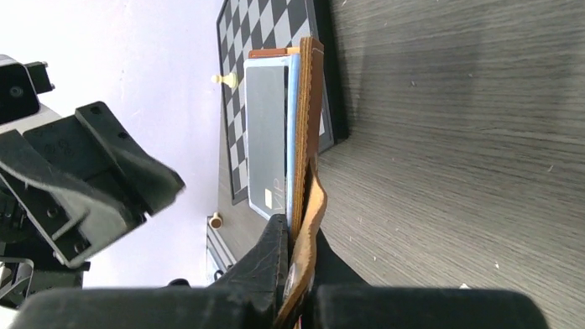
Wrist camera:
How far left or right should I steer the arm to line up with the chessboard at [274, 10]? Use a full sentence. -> With respect to the gripper tips, the lateral displacement of the chessboard is 3.0 cm to the left.
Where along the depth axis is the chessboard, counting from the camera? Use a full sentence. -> The z-distance from the camera to the chessboard is 38.6 cm.
